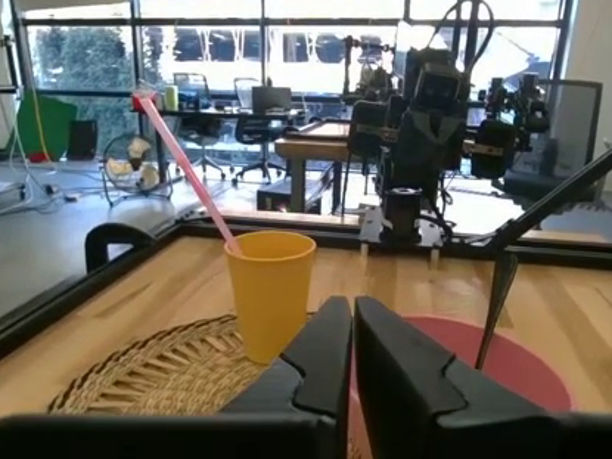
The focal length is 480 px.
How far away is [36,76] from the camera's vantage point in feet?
15.505

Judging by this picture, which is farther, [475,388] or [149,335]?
[149,335]

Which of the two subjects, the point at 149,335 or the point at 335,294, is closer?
the point at 149,335

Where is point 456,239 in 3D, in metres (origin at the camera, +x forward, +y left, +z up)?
(0.743, -0.235, -0.016)

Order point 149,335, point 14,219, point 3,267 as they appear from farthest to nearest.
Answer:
point 14,219 > point 3,267 > point 149,335

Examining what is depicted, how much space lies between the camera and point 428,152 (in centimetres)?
54.7

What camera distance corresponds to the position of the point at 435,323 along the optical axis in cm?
37.7

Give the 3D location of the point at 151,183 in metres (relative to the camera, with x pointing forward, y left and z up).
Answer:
(4.730, 1.527, 0.450)

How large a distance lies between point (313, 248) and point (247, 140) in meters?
4.051

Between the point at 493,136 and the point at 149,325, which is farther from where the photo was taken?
the point at 493,136

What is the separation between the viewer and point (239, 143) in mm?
4495

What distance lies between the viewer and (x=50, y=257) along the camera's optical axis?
119.11 inches

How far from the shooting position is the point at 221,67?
14.719ft

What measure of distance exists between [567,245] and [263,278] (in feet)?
1.878

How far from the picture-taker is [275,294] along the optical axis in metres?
0.396

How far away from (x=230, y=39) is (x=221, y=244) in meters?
4.084

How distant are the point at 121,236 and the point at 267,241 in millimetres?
343

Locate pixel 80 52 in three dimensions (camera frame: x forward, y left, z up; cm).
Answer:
(462.3, 217.5, 170.5)

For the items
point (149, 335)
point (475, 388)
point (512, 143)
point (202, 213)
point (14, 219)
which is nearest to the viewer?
point (475, 388)

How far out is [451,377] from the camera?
6.7 cm

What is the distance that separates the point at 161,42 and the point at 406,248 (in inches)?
175.15

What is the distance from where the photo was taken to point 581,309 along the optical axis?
0.571 m

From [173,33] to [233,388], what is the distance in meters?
4.689
